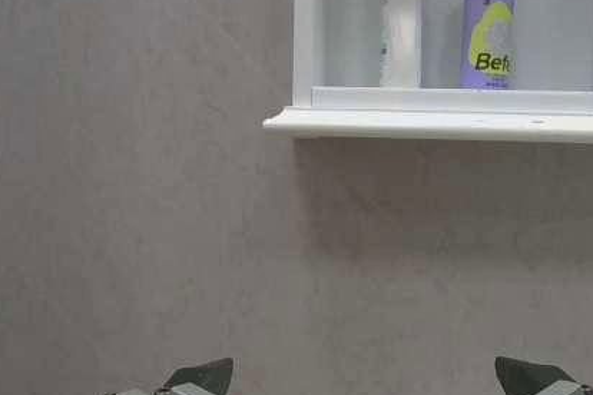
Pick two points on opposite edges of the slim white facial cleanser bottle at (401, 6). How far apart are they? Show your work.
Actual size ≈ 3.5 cm
Opposite edges: (383, 6), (421, 6)
Apparent size = 421 - 383 = 38 px
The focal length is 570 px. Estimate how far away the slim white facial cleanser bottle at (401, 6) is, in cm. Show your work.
Depth = focal length × actual size / apparent size = 570 × 3.5 / 38 = 52.5 cm
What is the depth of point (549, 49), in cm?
56.1
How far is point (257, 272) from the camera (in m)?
0.622
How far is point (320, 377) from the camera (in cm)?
63.0
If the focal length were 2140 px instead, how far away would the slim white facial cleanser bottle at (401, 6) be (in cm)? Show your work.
Depth = focal length × actual size / apparent size = 2140 × 3.5 / 38 = 197.1 cm
